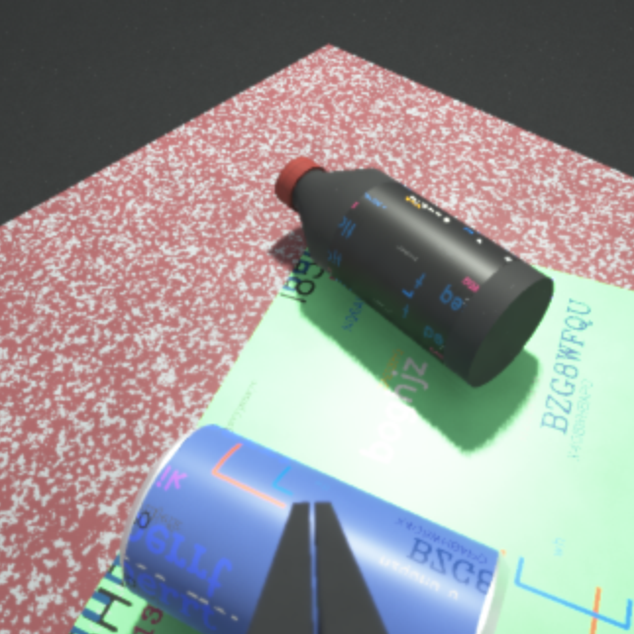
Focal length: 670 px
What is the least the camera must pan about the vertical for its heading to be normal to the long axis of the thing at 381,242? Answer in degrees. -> 48
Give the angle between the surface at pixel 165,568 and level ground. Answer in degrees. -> 51
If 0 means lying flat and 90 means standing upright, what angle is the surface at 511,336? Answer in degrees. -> 90
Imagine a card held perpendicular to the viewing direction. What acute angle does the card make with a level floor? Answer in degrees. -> 39
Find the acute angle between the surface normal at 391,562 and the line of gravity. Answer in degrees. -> 7
